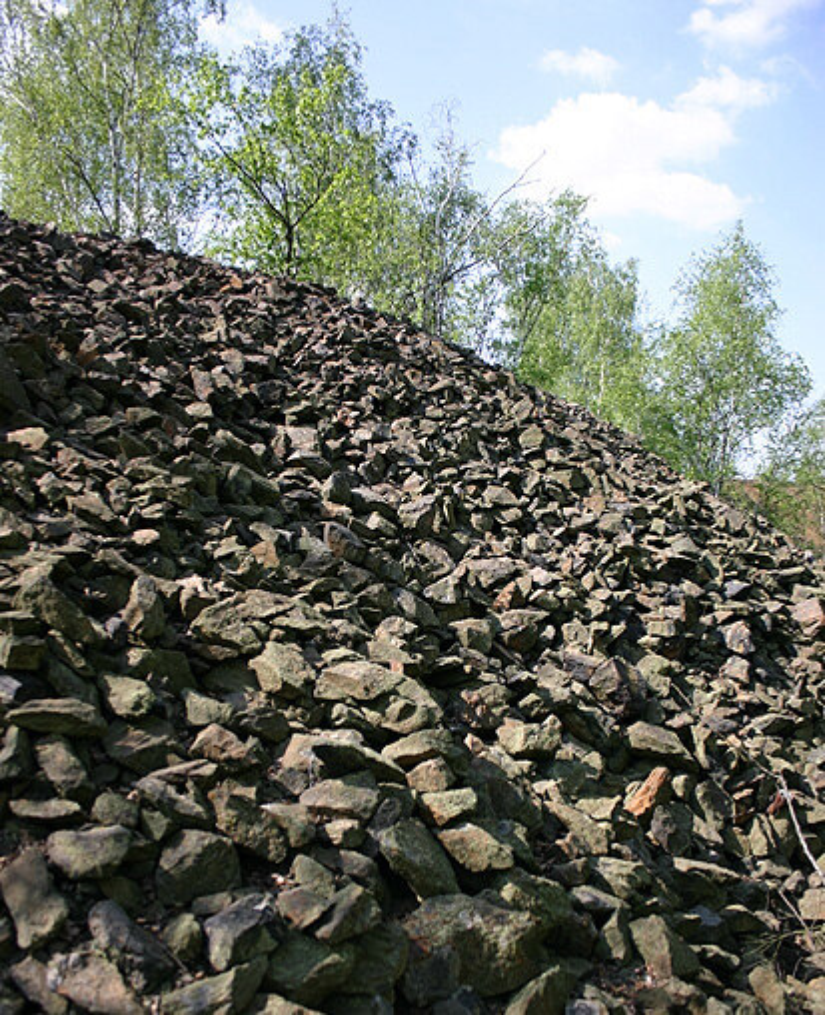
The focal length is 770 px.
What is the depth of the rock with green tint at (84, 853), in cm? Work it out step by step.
Edge pixels: (46, 852), (131, 845)
Physical size ≈ 30.5 cm
Size in pixels = √((131 - 46)² + (852 - 845)²) = 85 px
Depth = focal length × physical size / size in pixels = 770 × 30.5 / 85 = 276.3 cm
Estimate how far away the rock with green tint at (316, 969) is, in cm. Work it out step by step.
Edge pixels: (269, 960), (348, 979)
Physical size ≈ 28.2 cm
Size in pixels = √((348 - 269)² + (979 - 960)²) = 81 px
Depth = focal length × physical size / size in pixels = 770 × 28.2 / 81 = 268.1 cm
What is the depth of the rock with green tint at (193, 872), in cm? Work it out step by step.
Edge pixels: (156, 869), (240, 869)
Physical size ≈ 31.9 cm
Size in pixels = 240 - 156 = 84 px
Depth = focal length × physical size / size in pixels = 770 × 31.9 / 84 = 292.4 cm
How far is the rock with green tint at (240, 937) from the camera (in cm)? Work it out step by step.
Edge pixels: (206, 945), (276, 915)
Physical size ≈ 26.6 cm
Size in pixels = √((276 - 206)² + (945 - 915)²) = 76 px
Depth = focal length × physical size / size in pixels = 770 × 26.6 / 76 = 269.5 cm
